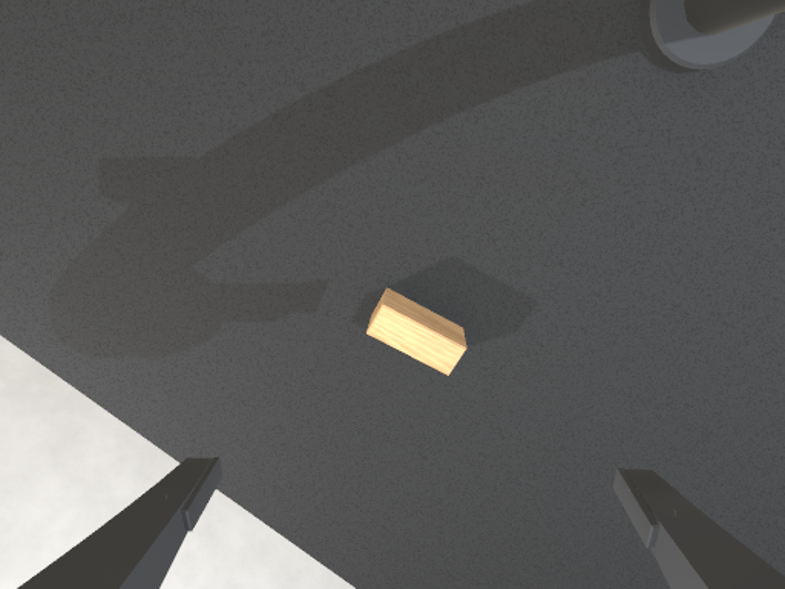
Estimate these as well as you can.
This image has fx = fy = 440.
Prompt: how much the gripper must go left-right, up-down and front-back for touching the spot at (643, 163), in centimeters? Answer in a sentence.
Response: Along the gripper's own axes, the spot at (643, 163) is offset from the fingertips by 18.9 cm to the right, 5.8 cm up and 30.3 cm forward.

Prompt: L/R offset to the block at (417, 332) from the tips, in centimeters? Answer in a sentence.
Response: Measured left/right from the fingertips, the block at (417, 332) sits 0.4 cm to the right.

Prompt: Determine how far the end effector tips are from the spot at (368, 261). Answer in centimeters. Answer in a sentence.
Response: The spot at (368, 261) is located 31.2 cm from the end effector's fingertips.

